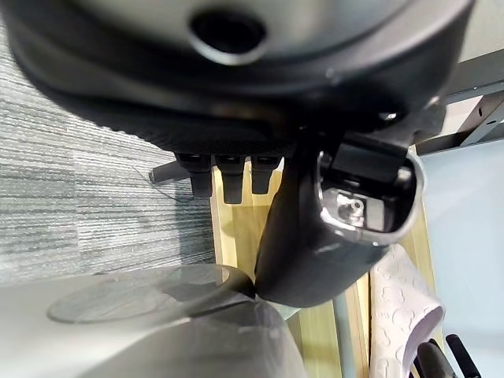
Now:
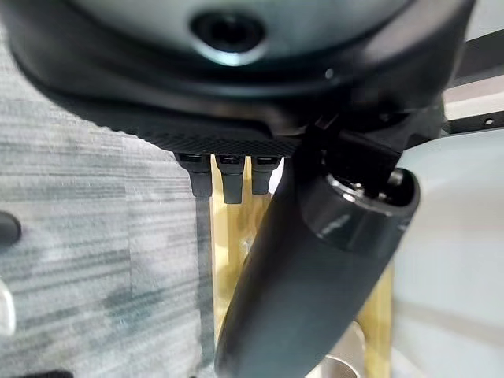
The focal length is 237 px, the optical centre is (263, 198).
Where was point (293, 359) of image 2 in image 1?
out of view
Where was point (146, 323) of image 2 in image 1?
out of view
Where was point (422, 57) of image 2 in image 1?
on the gripper
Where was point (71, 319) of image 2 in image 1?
out of view
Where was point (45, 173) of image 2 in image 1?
out of view
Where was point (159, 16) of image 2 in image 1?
on the gripper
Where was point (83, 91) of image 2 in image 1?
on the gripper
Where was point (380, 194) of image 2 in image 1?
on the gripper
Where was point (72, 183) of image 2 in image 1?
out of view
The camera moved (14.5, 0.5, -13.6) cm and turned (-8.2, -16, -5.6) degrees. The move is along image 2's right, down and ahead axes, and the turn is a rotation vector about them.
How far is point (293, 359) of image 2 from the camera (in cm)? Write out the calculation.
In image 1: out of view, so can't triangulate
Depth ≈ 8.8 cm
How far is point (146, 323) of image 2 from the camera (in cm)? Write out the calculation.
In image 1: out of view, so can't triangulate
Depth ≈ 51.5 cm
